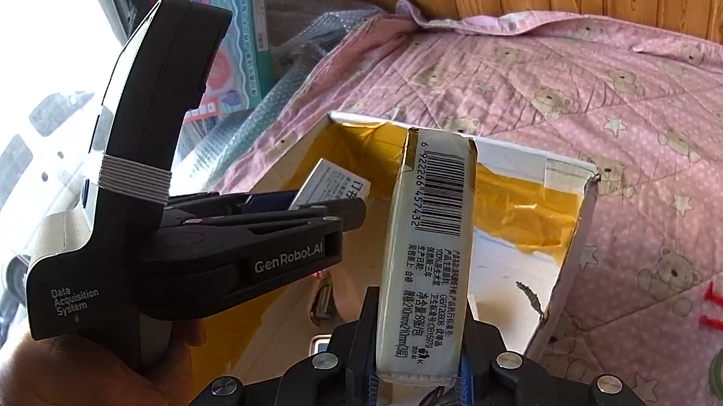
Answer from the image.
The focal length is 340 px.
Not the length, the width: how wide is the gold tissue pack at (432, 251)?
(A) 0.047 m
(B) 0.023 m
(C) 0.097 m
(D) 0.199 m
(B) 0.023 m
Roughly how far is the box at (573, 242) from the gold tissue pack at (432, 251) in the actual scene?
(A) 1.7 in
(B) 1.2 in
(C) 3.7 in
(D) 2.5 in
(C) 3.7 in
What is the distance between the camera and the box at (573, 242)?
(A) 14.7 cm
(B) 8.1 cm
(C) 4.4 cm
(A) 14.7 cm
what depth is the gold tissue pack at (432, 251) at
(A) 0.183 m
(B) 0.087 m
(B) 0.087 m
